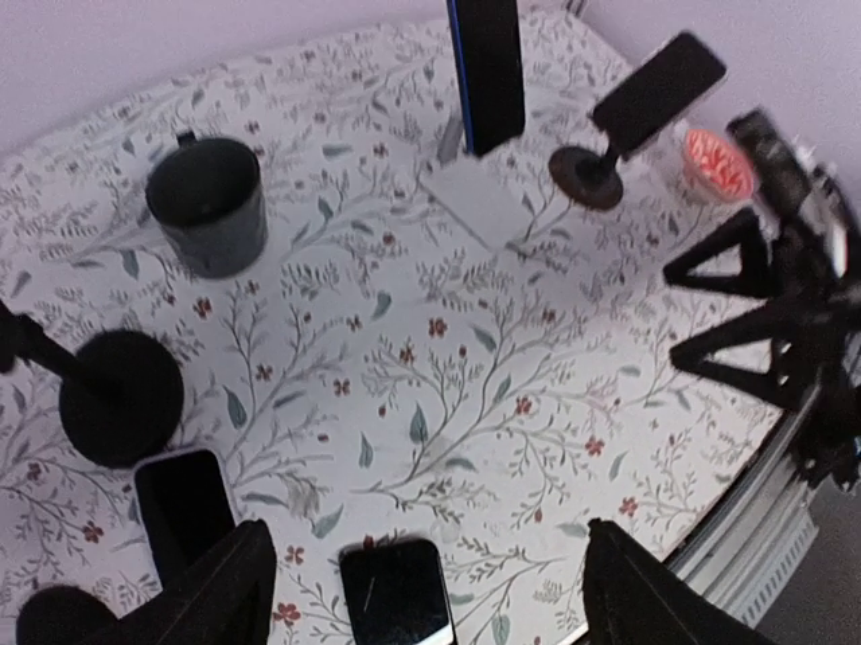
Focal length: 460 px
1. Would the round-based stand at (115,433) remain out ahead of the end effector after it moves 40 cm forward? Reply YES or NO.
NO
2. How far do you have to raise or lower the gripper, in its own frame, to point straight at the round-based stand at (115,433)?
down by 12.3 cm
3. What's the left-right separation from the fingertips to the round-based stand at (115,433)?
left by 24.5 cm
